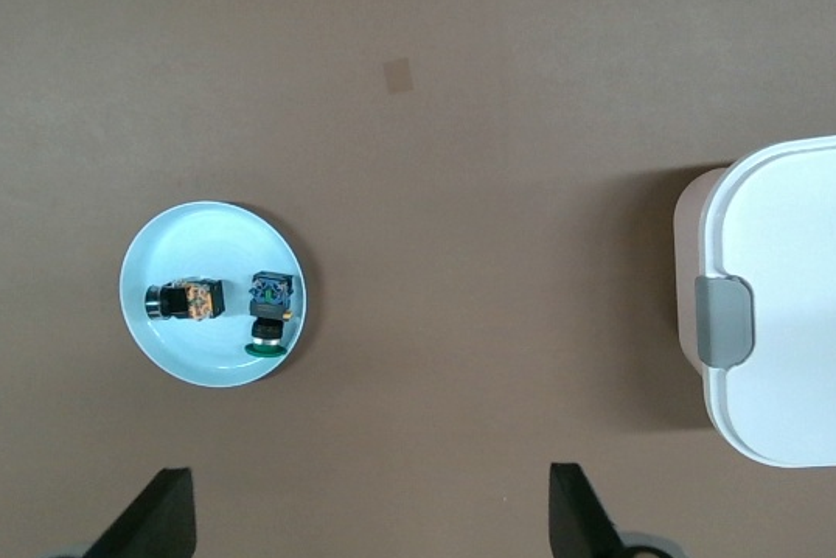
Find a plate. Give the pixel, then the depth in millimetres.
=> x=207, y=244, 588 mm
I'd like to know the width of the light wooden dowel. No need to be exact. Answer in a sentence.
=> No light wooden dowel in view, so I can't say.
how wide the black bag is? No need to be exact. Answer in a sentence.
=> I can't see the black bag here.
